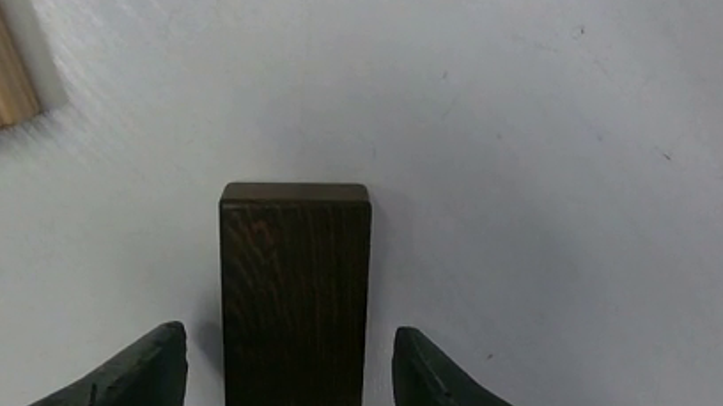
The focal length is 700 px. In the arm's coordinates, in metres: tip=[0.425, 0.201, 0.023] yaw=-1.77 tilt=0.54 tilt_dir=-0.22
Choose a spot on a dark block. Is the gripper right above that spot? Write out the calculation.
Dark block: pixel (293, 277)
Where the gripper would land: (286, 341)
Error right in the picture: about 0.002 m
Error up in the picture: about 0.016 m
Picture right, in the arm's axes = (cos(yaw), sin(yaw)) = (cos(-1.77), sin(-1.77)) = (-0.198, -0.980)
Picture up, in the arm's axes = (-sin(yaw), cos(yaw)) = (0.980, -0.198)
Move = error right * picture right + error up * picture up = 0.002 * (-0.198, -0.980) + 0.016 * (0.980, -0.198) = (0.015, -0.005) m
Target = tip + move = (0.425, 0.201) + (0.015, -0.005) = (0.440, 0.196) m
Length of the move = sqrt(0.015^2 + (-0.005)^2) = 0.016 m
Lined up (within 0.02 m)? 0.016 < 0.02, so yes
